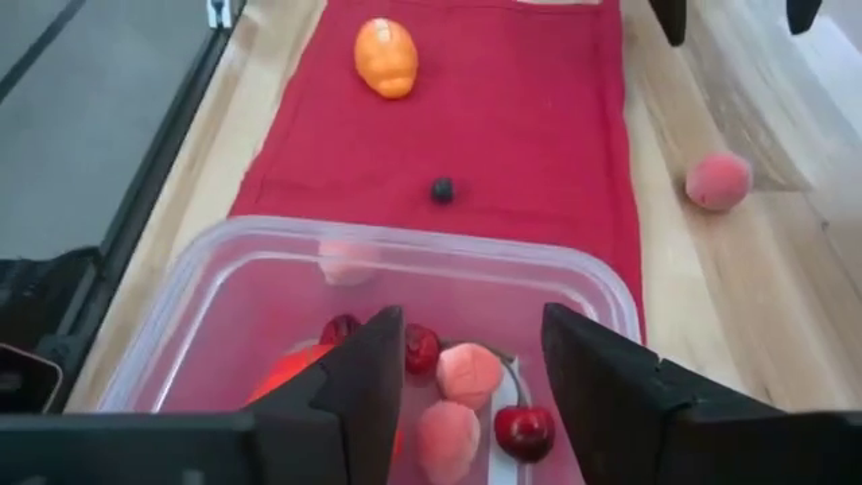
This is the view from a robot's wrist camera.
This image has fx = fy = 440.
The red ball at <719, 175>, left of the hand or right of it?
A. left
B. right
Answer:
B
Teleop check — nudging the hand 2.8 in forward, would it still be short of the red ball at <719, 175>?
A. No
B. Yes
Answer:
B
